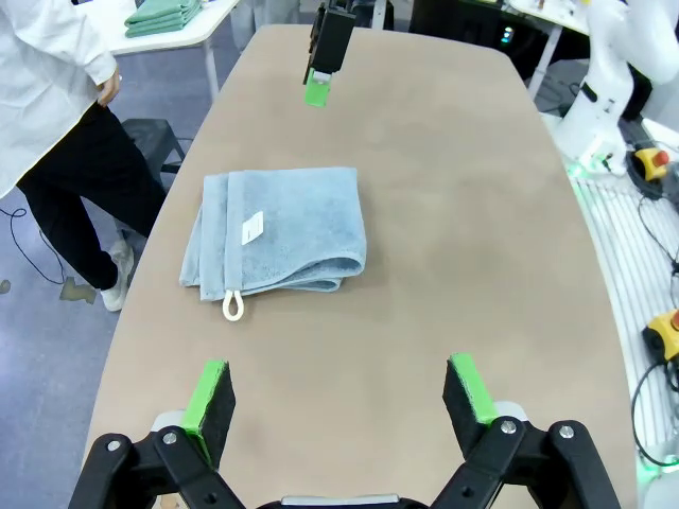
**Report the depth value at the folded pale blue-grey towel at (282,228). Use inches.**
about 17.7 inches

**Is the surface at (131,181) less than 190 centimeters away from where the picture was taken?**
yep

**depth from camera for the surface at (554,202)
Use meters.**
about 0.510 meters

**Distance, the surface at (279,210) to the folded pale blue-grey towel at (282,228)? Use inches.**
about 1.1 inches

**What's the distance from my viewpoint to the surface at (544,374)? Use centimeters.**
about 36.7 centimeters

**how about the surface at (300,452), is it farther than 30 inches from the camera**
nope

